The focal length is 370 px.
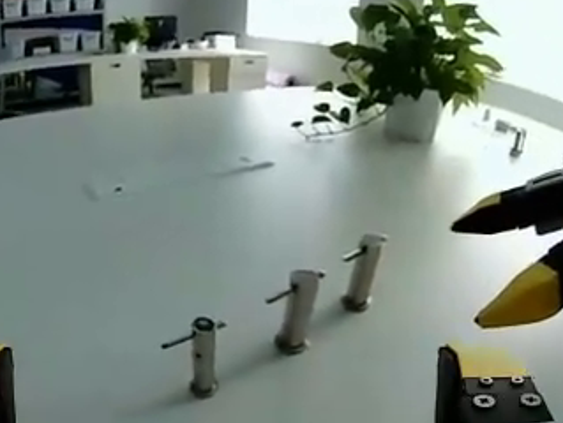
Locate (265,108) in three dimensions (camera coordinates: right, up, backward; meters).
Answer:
(-0.039, 0.283, -1.002)

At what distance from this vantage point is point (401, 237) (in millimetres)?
437

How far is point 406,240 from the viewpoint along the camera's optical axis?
43.0cm

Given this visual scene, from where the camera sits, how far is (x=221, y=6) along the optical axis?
4477 millimetres

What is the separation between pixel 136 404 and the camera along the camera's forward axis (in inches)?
8.00

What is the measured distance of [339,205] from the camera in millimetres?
496

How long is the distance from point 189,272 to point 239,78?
127.67 inches

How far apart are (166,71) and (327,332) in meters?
4.425

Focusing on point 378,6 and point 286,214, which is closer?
point 286,214

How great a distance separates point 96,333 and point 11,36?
16.971 ft

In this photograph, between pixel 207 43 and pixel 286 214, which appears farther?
pixel 207 43

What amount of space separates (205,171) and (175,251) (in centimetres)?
21.6

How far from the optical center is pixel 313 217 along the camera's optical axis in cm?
46.0

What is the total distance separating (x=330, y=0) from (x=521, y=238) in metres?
3.415

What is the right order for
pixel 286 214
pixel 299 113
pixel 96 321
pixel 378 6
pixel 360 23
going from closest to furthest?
1. pixel 96 321
2. pixel 286 214
3. pixel 378 6
4. pixel 360 23
5. pixel 299 113

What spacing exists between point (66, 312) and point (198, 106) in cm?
80.0

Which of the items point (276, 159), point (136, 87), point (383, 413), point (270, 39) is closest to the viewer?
point (383, 413)

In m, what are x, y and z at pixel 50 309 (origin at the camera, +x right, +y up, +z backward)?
(-0.187, -0.085, -0.259)

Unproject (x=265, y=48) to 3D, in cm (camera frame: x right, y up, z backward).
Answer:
(-13.8, 188.5, -405.7)

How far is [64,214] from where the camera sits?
1.296 ft

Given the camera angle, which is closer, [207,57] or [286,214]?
[286,214]

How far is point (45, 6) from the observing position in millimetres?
3588

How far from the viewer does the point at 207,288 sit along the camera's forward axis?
1.048 feet
